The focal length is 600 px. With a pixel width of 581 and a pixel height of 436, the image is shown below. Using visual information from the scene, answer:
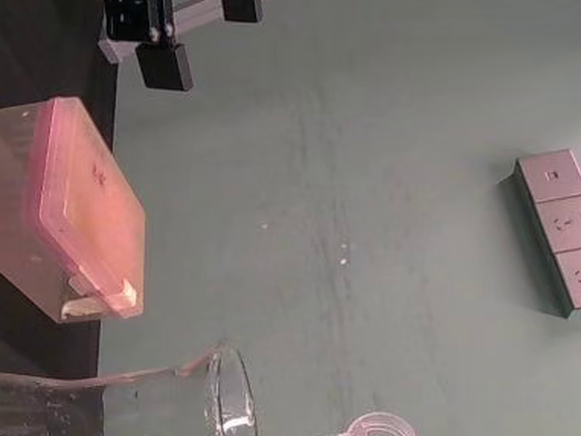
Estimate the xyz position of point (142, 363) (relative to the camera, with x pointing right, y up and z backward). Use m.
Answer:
(-0.200, -0.199, -0.828)

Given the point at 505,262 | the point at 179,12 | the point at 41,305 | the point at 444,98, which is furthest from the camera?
the point at 444,98

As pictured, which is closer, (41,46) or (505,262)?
(41,46)

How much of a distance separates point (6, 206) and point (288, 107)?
76.5 cm

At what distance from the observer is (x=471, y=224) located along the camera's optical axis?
34.58 inches

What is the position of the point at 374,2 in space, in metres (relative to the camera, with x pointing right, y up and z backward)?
(0.162, 0.411, -1.163)

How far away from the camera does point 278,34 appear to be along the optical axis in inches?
45.01

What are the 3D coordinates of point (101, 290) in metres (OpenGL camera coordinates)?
(-0.110, -0.043, -0.361)

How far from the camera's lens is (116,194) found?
38.5 centimetres

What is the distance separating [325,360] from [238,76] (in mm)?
550

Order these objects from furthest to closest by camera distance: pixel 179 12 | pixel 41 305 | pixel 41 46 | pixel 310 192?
pixel 310 192
pixel 179 12
pixel 41 46
pixel 41 305

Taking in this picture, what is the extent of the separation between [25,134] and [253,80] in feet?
2.56

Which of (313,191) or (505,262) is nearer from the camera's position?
(505,262)

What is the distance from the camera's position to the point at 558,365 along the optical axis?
0.75 m

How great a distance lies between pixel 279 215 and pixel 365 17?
459 millimetres

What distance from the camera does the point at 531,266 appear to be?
2.723ft

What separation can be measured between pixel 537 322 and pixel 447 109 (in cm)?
39.8

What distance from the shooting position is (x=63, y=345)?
40.1 cm

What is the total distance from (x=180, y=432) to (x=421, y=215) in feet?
2.62

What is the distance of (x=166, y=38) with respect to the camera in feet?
0.78

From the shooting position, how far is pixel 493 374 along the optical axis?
75.3 centimetres

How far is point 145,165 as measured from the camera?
1009mm

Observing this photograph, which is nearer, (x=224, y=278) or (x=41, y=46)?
(x=41, y=46)
